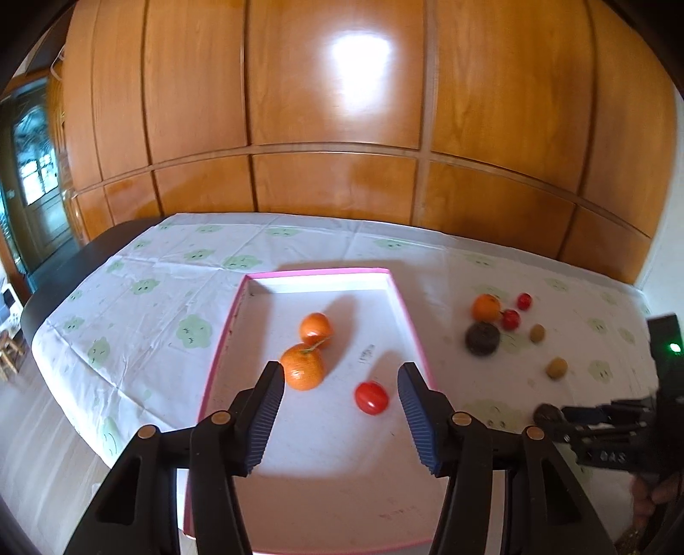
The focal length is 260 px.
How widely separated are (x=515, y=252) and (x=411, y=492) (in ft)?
1.645

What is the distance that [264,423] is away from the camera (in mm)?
85

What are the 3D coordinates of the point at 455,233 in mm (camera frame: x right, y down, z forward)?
(251, -139, 524)

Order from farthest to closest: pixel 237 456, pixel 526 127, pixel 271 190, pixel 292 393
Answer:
1. pixel 271 190
2. pixel 526 127
3. pixel 292 393
4. pixel 237 456

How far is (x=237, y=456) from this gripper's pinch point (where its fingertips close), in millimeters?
75

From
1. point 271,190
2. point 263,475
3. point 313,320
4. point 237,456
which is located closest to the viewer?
point 237,456

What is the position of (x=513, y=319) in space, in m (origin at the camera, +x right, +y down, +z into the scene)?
(0.224, 0.028, 0.286)

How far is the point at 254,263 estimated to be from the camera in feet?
1.288

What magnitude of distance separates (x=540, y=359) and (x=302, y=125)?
1.905ft

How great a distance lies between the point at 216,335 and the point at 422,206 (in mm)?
457

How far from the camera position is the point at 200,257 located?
0.419 meters

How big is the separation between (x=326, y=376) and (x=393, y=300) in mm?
123

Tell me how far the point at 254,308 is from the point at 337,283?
108 millimetres

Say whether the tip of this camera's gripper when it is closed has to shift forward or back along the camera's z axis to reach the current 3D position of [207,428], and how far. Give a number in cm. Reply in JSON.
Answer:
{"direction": "back", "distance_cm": 6.4}

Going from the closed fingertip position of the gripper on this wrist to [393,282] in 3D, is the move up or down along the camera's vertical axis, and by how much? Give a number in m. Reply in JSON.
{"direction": "up", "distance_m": 0.052}

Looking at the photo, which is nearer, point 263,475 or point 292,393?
point 263,475

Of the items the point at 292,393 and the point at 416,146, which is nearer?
the point at 292,393

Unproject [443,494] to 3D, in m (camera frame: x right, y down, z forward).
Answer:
(0.078, 0.149, 0.146)

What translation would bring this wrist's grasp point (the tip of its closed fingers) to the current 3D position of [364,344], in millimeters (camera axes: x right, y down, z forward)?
(25, 14, 137)

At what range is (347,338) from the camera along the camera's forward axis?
27.4cm

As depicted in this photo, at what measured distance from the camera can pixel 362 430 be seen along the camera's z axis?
194 millimetres

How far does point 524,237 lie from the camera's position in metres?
0.475

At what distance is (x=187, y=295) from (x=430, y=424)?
14.43 inches

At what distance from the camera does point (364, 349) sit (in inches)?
10.36

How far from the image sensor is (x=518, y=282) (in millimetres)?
377

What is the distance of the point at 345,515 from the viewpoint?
13.8cm

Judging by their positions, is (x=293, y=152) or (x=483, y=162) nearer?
(x=483, y=162)
